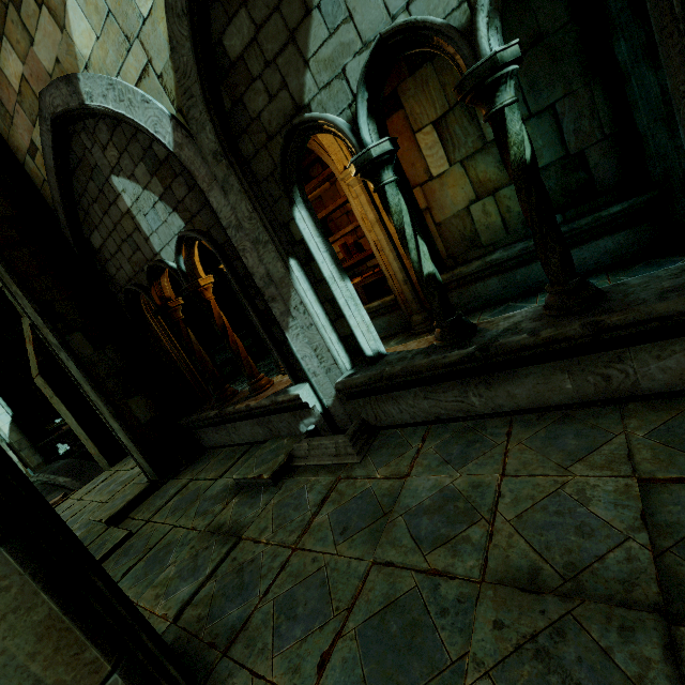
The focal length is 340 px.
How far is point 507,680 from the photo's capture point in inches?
58.6

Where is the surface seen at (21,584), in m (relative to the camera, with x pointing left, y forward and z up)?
(1.48, 1.58, -1.12)

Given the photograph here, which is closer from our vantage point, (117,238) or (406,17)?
(406,17)

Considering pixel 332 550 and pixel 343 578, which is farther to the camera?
pixel 332 550

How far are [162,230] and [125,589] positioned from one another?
427 centimetres

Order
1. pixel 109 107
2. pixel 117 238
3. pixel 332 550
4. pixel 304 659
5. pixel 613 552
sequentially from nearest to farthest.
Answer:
pixel 613 552 < pixel 304 659 < pixel 332 550 < pixel 109 107 < pixel 117 238

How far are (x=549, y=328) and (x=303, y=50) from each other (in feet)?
9.69

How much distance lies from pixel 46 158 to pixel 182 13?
354 centimetres

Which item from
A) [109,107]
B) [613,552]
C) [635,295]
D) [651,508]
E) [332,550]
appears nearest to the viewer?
[613,552]

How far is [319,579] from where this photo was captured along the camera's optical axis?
2.51 m

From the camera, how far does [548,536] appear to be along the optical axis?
198cm

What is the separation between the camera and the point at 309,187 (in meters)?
6.93

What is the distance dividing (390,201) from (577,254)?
157 inches

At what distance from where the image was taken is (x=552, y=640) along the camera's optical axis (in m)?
1.54

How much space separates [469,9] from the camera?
2221mm

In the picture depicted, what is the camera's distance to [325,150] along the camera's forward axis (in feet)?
20.3

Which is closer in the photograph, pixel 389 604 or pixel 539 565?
pixel 539 565

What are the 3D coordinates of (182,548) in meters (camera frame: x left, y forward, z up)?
(1.77, 3.79, -2.28)

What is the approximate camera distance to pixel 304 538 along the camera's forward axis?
2969mm

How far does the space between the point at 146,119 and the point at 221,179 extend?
44.6 inches

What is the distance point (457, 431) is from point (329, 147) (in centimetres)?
501

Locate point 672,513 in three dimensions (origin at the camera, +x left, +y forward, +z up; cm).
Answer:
(-175, 181, -90)

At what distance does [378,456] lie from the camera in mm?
3508
